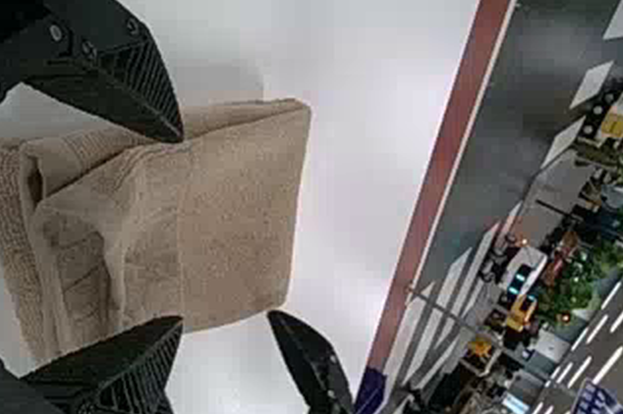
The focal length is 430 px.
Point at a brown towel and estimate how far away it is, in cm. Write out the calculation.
Location: (144, 226)
Opposite edges: (0, 255), (295, 207)
Size in the image = √((295 - 0)² + (255 - 207)²) = 299 px
Real size ≈ 19.2 cm
Depth = focal length × real size / size in the image = 430 × 19.2 / 299 = 27.6 cm
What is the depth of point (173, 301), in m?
0.32
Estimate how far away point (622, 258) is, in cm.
983.9
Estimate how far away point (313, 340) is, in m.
0.32
